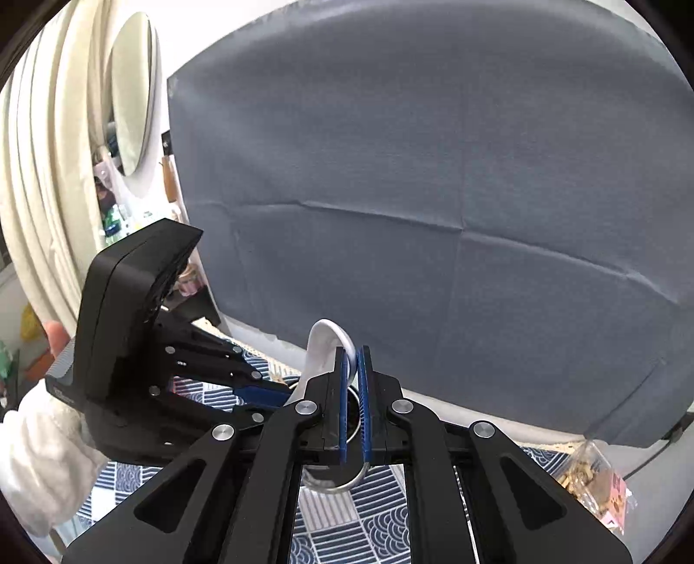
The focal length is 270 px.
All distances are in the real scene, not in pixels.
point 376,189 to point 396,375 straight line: 309 mm
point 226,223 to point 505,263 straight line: 463 mm
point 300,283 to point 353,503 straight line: 356 mm
